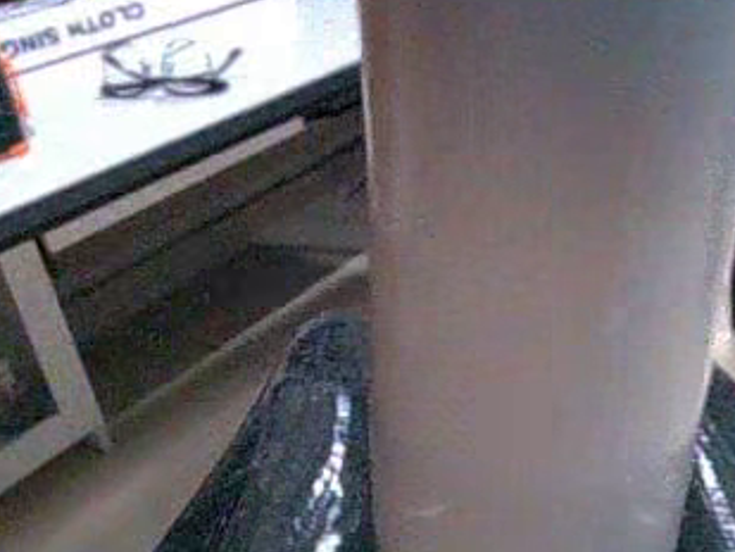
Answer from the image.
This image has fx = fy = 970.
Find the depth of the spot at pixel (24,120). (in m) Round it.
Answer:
0.70 meters
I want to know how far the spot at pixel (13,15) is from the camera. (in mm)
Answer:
939 millimeters
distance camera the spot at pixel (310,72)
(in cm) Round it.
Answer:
73 centimeters
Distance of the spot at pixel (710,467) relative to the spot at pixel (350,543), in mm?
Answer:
24 millimeters
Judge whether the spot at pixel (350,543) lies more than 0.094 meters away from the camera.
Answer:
no
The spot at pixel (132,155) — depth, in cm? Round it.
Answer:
63 centimeters
